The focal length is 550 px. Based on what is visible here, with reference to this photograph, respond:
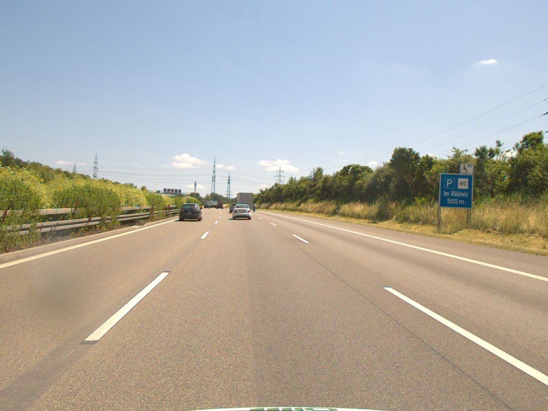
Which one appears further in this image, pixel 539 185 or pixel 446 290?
pixel 539 185

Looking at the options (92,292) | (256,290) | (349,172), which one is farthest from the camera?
(349,172)

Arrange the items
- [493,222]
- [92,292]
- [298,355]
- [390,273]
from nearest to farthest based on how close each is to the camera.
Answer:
[298,355], [92,292], [390,273], [493,222]

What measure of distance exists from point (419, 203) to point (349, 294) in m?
40.3

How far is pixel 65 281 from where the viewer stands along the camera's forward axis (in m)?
10.7

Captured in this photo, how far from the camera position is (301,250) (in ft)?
60.6

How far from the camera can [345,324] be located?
709cm

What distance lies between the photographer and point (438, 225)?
3417cm

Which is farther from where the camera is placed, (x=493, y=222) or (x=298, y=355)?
(x=493, y=222)

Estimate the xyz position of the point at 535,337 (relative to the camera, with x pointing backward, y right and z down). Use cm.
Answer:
(-666, 312, 150)

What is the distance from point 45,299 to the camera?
28.9 feet

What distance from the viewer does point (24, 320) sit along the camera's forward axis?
7.06 metres

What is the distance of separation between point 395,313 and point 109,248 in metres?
12.3

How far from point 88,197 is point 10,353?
19.0m

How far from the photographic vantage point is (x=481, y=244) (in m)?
24.2

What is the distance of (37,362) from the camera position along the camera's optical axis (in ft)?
17.0

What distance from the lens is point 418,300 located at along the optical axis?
910 centimetres

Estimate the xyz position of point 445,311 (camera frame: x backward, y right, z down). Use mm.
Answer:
(-8151, 2506, 1474)

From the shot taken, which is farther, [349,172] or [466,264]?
[349,172]

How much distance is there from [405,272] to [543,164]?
22.3 metres

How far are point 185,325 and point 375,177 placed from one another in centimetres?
6124

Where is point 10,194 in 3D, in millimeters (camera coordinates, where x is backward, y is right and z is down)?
(-15931, -7663, -294)

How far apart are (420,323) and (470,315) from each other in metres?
1.02
